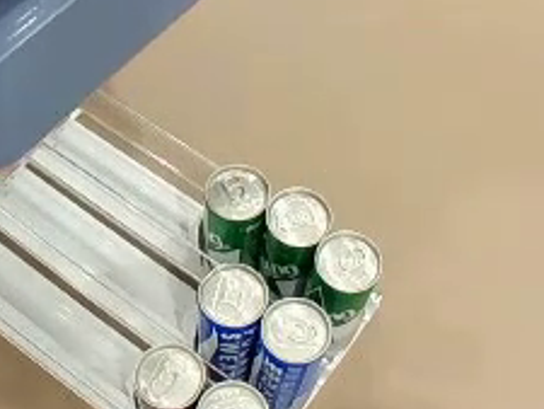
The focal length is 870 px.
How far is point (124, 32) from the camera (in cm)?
61.3
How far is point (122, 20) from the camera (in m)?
0.602
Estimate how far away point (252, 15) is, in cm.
97.0
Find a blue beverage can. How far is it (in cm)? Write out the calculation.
Pixel: (233, 291)
Endpoints: (199, 320), (259, 325)
Span in the image = sqrt((259 - 199)^2 + (325 - 320)^2) = 60 px
Actual span: about 4.5 cm
Distance = focal length * actual span / span in the image = 870 * 4.5 / 60 = 65.2 cm
